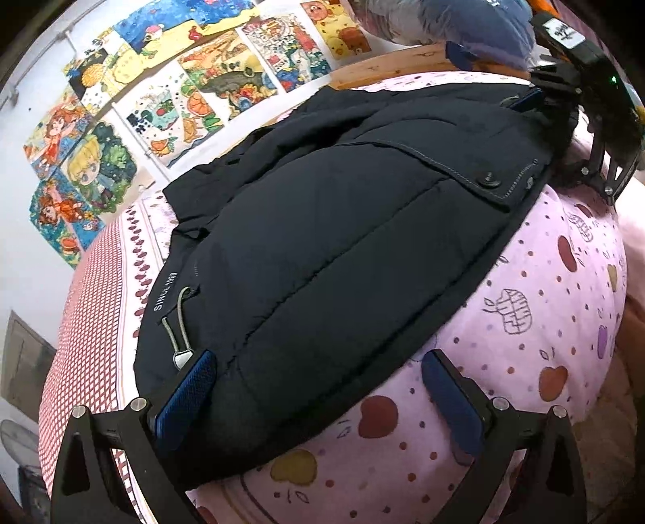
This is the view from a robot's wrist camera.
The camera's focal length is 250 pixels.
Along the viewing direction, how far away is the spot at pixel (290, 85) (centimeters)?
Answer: Around 76.3 centimeters.
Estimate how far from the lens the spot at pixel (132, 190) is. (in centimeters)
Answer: 65.6 centimeters or so.
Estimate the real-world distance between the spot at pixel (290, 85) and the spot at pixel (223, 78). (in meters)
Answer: About 0.272 meters apart.
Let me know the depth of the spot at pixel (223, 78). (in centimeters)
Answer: The camera is 63.0 centimeters from the spot at pixel (223, 78).
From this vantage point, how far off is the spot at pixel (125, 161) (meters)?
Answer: I'd estimate 0.593 meters.
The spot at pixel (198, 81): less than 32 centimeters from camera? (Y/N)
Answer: N
